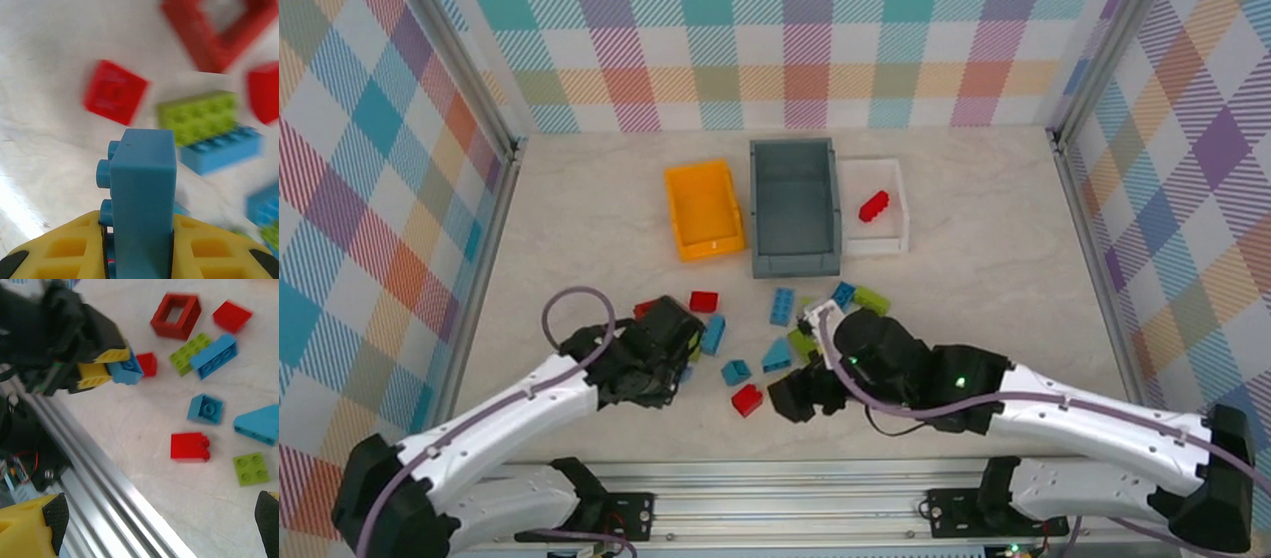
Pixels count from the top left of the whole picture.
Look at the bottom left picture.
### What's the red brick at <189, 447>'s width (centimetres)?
about 3.2 centimetres

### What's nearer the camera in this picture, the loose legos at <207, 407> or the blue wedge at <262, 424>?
the blue wedge

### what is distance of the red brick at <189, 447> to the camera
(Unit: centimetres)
about 26.8 centimetres

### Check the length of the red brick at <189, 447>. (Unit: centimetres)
about 4.7 centimetres

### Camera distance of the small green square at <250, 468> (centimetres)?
about 24.7 centimetres

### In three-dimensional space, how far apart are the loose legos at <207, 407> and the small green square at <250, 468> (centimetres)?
about 9.0 centimetres

